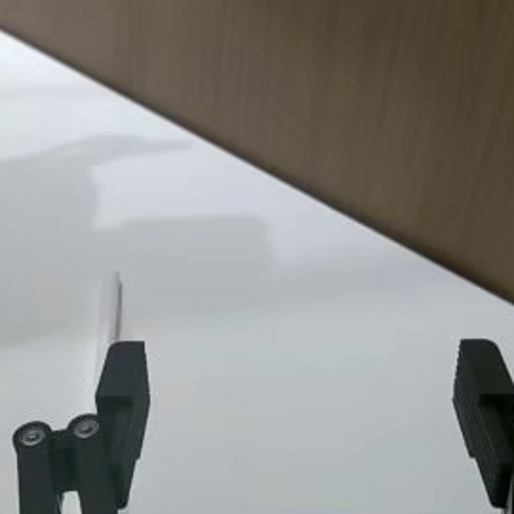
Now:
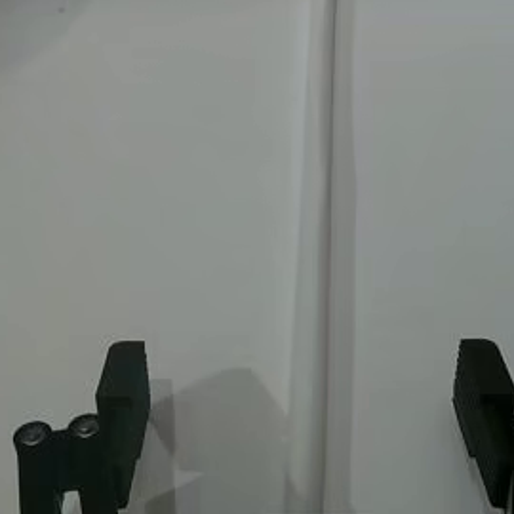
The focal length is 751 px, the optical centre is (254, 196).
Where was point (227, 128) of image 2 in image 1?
hidden
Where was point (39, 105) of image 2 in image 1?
out of view
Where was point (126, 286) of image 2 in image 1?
out of view
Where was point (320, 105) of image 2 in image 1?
hidden
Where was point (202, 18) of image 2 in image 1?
[8, 369]
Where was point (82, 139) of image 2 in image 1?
out of view
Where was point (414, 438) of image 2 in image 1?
out of view
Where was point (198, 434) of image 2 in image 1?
out of view
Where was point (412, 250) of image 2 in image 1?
out of view
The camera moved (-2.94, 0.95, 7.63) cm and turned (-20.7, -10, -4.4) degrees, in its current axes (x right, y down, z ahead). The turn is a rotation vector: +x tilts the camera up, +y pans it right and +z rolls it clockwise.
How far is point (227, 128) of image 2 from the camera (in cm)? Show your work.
Match in image 1: hidden, so can't triangulate
Depth by eye ≈ 22.8 cm
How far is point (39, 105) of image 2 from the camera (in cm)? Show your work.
Match in image 1: out of view, so can't triangulate
Depth by eye ≈ 23.2 cm
